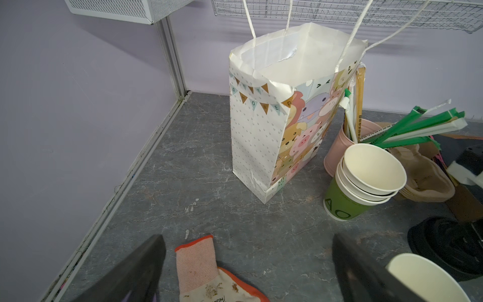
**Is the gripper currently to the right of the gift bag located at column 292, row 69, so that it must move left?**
No.

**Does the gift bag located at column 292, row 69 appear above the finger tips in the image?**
Yes.

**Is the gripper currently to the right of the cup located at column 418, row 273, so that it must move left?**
No.

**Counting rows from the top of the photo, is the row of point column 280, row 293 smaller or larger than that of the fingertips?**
The row number is larger for point column 280, row 293.

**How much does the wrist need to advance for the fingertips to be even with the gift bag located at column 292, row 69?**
Along the gripper's pointing direction, the gift bag located at column 292, row 69 lies ahead of the fingertips by 34.5 centimetres.

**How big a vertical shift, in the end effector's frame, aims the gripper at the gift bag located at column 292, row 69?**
The up/down move of the end effector in its own frame that lines it up with the gift bag located at column 292, row 69 is 6.5 centimetres up.

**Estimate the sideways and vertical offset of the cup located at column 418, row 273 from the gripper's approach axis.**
The sideways and vertical offset from the gripper's axis to the cup located at column 418, row 273 is 23.6 centimetres right and 15.6 centimetres down.

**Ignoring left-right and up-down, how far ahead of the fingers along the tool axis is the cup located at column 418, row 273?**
In the gripper's forward direction, the gap from the tips to the cup located at column 418, row 273 measures 7.0 centimetres.

